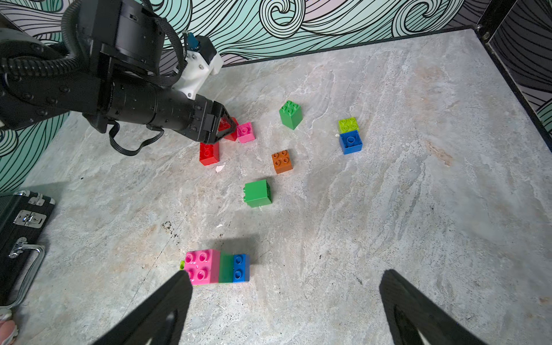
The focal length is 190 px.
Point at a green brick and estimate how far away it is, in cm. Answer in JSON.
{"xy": [258, 193], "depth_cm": 33.1}
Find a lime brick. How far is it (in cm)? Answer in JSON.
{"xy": [348, 125], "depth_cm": 37.7}
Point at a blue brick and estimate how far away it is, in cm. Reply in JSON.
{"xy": [351, 142], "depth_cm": 35.7}
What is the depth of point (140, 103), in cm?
24.1
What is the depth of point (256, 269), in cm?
30.6
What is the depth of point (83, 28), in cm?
18.9
